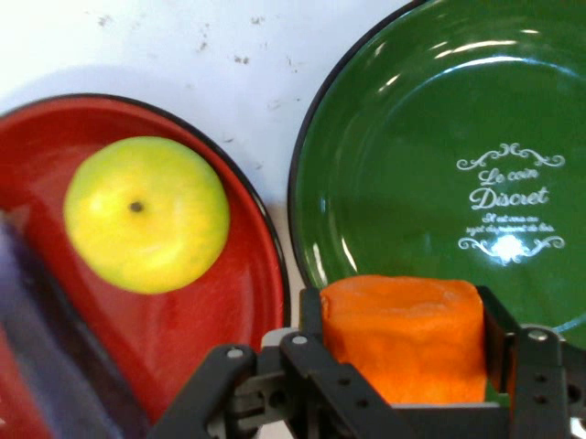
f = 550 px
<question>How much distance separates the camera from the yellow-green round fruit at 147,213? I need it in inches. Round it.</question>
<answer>It's 11 inches away.</answer>
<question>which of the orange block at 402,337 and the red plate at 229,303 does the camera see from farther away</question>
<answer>The red plate lies farther out.</answer>
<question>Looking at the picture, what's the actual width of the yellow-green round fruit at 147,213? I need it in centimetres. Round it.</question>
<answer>I'd put it at 8 centimetres.</answer>
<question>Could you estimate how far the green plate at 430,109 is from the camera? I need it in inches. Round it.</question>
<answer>Around 12 inches.</answer>
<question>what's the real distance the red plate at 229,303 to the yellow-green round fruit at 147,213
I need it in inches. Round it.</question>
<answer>It's about 3 inches.</answer>
